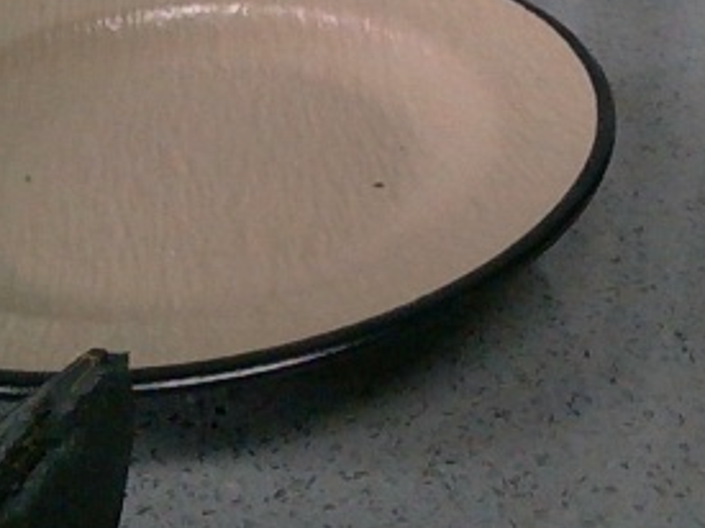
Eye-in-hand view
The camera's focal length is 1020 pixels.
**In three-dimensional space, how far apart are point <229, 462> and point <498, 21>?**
6.2 inches.

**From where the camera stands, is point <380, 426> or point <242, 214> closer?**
Point <380, 426>.

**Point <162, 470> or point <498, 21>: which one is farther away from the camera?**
Point <498, 21>.

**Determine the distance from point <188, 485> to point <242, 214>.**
3.0 inches.

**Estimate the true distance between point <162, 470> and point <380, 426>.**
1.9 inches.

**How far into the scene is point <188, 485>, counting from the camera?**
8.9 inches.

